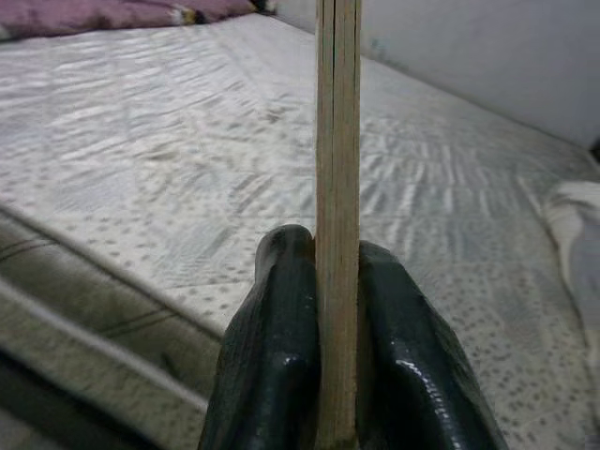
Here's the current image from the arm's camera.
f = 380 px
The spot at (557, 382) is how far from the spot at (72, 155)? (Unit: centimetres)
60.2 centimetres
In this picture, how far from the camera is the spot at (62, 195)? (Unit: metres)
0.392 metres
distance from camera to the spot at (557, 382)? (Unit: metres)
0.406 metres
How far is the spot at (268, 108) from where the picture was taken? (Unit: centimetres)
73.9 centimetres
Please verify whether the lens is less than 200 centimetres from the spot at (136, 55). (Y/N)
Y
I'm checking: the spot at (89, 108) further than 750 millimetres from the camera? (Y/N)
N
